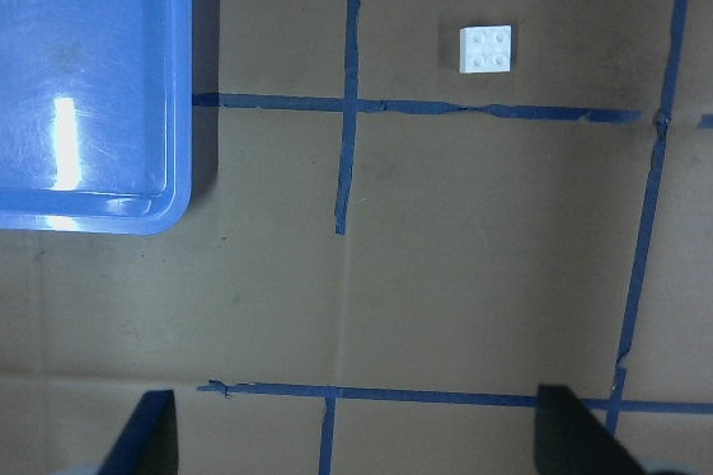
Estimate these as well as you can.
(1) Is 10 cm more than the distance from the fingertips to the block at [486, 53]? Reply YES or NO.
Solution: NO
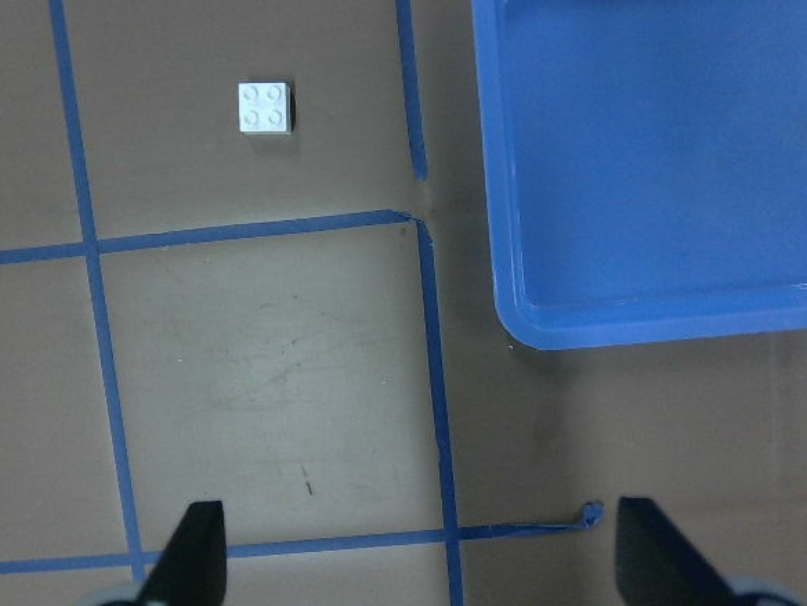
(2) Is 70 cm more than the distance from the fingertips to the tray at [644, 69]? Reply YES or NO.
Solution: YES
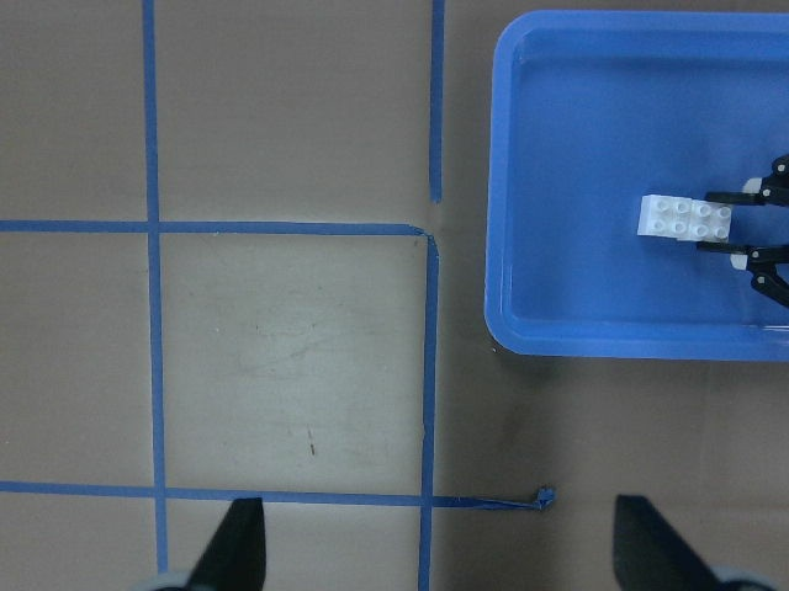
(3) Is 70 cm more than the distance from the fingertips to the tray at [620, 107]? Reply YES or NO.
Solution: YES
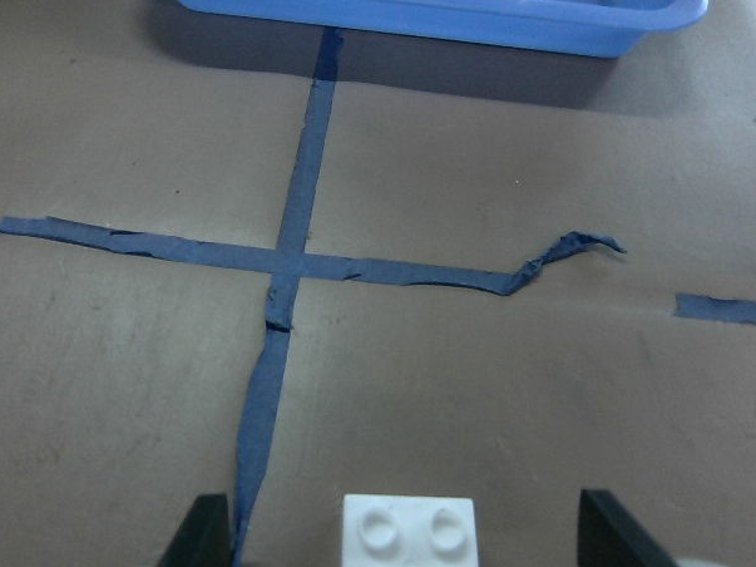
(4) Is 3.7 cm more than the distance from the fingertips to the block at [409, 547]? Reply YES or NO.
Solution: YES
